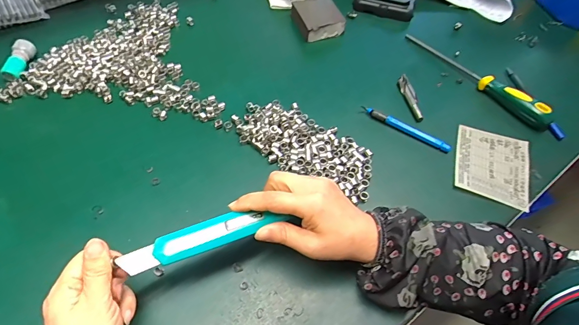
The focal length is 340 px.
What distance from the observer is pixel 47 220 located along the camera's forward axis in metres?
0.366

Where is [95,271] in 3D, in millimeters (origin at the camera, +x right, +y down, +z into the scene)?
(-146, 82, 254)

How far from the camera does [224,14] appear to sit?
0.595 m

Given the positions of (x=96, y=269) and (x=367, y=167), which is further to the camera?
(x=367, y=167)

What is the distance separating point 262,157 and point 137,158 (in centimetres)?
15.2

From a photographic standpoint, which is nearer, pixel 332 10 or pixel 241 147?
pixel 241 147

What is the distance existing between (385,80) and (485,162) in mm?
193

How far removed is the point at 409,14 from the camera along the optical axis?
0.601 m

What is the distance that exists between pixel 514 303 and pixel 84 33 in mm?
652

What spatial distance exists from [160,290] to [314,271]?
0.153 m

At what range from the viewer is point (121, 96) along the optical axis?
45.7 centimetres

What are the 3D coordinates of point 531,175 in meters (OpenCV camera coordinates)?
(0.309, 0.017, 0.431)

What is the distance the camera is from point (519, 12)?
62.7 centimetres

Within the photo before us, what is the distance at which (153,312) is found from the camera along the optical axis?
0.315m

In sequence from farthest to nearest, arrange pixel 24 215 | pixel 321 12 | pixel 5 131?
pixel 321 12, pixel 5 131, pixel 24 215

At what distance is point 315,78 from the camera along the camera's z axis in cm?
52.7

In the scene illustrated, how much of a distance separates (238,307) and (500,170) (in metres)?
0.360

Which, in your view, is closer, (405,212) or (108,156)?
(405,212)

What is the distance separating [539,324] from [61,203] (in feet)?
1.570

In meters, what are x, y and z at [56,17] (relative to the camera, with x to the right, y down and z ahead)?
(-0.379, -0.235, 0.549)

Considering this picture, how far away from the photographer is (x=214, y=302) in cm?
32.2

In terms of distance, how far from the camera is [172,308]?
31.8 centimetres

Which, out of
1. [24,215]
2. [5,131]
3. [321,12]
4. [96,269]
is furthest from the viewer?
[321,12]
